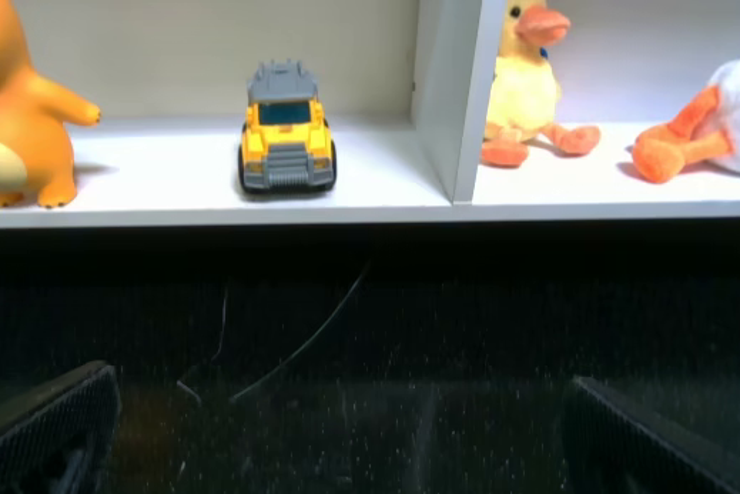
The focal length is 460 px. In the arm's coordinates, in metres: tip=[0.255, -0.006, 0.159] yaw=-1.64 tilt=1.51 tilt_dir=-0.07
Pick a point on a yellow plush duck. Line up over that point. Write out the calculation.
Yellow plush duck: at (532, 79)
Where the gripper would land: below the image
Gap right in the image: about 0.140 m
Gap up in the image: about 0.296 m
Image right, in the arm's axes = (cos(yaw), sin(yaw)) = (cos(-1.64), sin(-1.64)) = (-0.069, -0.998)
Image up, in the arm's axes = (-sin(yaw), cos(yaw)) = (0.998, -0.069)
Move = gap right * image right + gap up * image up = 0.140 * (-0.069, -0.998) + 0.296 * (0.998, -0.069) = (0.286, -0.160) m
Goal = tip + move = (0.255, -0.006) + (0.286, -0.160) = (0.541, -0.166) m
Distance to move = sqrt(0.286^2 + (-0.160)^2) = 0.328 m
Lined up to begin with (within 0.02 m)? 0.328 >= 0.02, so no
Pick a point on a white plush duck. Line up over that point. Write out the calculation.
White plush duck: at (725, 122)
Where the gripper would land: below the image
Gap right in the image: about 0.251 m
Gap up in the image: about 0.253 m
Image right, in the arm's axes = (cos(yaw), sin(yaw)) = (cos(-1.64), sin(-1.64)) = (-0.069, -0.998)
Image up, in the arm's axes = (-sin(yaw), cos(yaw)) = (0.998, -0.069)
Move = gap right * image right + gap up * image up = 0.251 * (-0.069, -0.998) + 0.253 * (0.998, -0.069) = (0.235, -0.268) m
Goal = tip + move = (0.255, -0.006) + (0.235, -0.268) = (0.490, -0.274) m
Distance to move = sqrt(0.235^2 + (-0.268)^2) = 0.356 m
Lined up to begin with (within 0.02 m)? 0.356 >= 0.02, so no
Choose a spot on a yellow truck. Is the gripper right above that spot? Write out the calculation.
Yellow truck: at (287, 129)
Where the gripper would land: below the image
Gap right in the image: about -0.031 m
Gap up in the image: about 0.219 m
Image right, in the arm's axes = (cos(yaw), sin(yaw)) = (cos(-1.64), sin(-1.64)) = (-0.069, -0.998)
Image up, in the arm's axes = (-sin(yaw), cos(yaw)) = (0.998, -0.069)
Move = gap right * image right + gap up * image up = -0.031 * (-0.069, -0.998) + 0.219 * (0.998, -0.069) = (0.221, 0.016) m
Goal = tip + move = (0.255, -0.006) + (0.221, 0.016) = (0.476, 0.010) m
Distance to move = sqrt(0.221^2 + 0.016^2) = 0.222 m
Lined up (within 0.02 m)? 0.222 >= 0.02, so no
